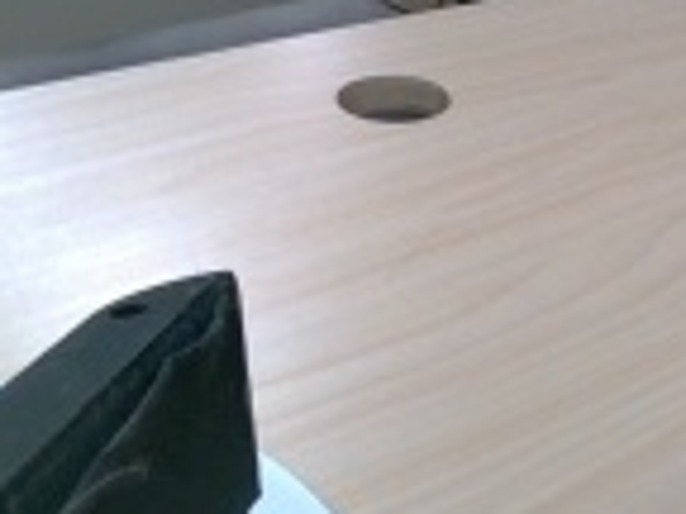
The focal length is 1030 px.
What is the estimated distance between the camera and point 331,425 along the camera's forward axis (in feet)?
0.925

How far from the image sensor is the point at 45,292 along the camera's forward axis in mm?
338

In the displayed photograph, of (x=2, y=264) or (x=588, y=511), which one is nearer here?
(x=588, y=511)

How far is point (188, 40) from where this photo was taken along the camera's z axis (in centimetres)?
166.8

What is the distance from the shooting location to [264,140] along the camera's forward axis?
423mm

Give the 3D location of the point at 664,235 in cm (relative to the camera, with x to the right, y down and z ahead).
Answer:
(11.5, -0.8, 35.7)

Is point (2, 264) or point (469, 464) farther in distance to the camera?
point (2, 264)

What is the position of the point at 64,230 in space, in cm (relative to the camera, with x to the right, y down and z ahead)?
(-8.8, -0.9, 36.8)

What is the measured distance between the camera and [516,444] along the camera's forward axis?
10.65 inches

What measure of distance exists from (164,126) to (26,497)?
37.5 cm

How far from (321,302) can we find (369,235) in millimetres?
41

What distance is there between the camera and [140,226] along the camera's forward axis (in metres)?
0.371

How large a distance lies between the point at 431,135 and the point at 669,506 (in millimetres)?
215

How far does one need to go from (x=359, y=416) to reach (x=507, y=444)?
0.041 meters

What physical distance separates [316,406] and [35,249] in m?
0.121

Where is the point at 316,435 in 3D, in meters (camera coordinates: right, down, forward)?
(-0.006, 0.047, 0.279)

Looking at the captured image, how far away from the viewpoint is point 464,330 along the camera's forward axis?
0.315m

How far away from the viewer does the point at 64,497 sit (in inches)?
2.86

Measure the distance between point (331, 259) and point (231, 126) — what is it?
10.8cm

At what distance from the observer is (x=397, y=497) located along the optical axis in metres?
0.258
